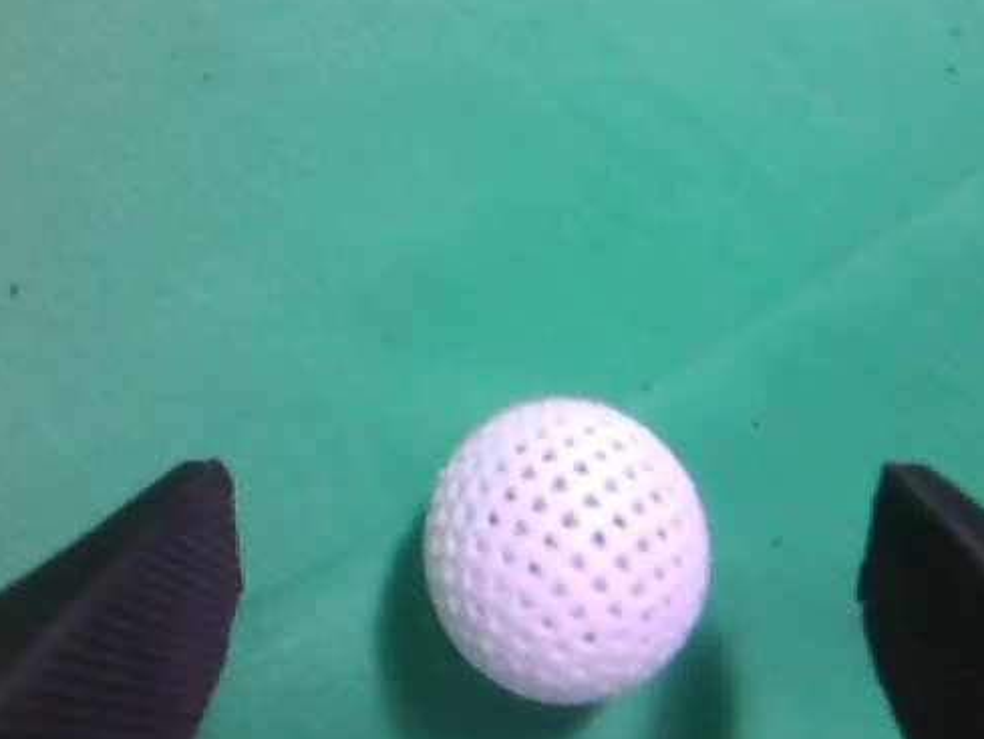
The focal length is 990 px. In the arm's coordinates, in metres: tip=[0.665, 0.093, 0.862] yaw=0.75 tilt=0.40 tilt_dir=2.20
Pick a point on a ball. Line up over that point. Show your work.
Ball: at (570, 546)
Spot straight below the gripper: (558, 533)
Offset right in the image ≈ 0.001 m
Offset up in the image ≈ -0.001 m
Image right, in the arm's axes = (cos(yaw), sin(yaw)) = (cos(0.75), sin(0.75)) = (0.732, 0.682)
Image up, in the arm's axes = (-sin(yaw), cos(yaw)) = (-0.682, 0.732)
Move = offset right × image right + offset up × image up = 0.001 × (0.732, 0.682) + (-0.001) × (-0.682, 0.732) = (0.001, 0.000) m
Target = tip + move = (0.665, 0.093) + (0.001, 0.000) = (0.666, 0.093) m
Distance to move = √(0.001² + 0.000²) = 0.001 m
Lined up before the move (within 0.02 m)? 0.001 < 0.02, so yes
